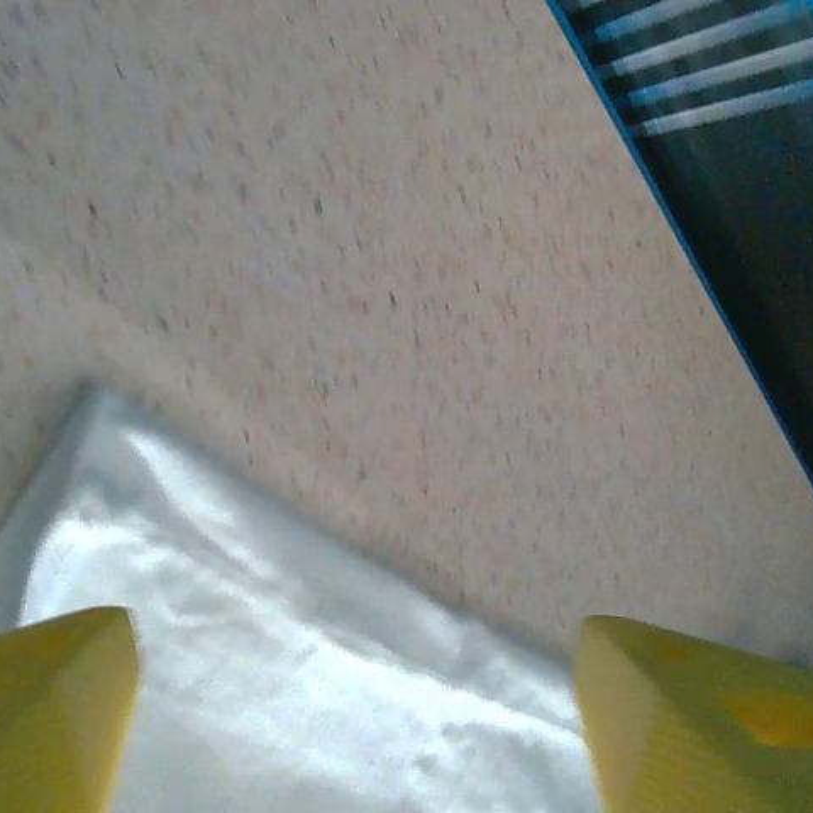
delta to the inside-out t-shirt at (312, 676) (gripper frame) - Left: 1.5 centimetres / down: 12.6 centimetres / forward: 10.3 centimetres.
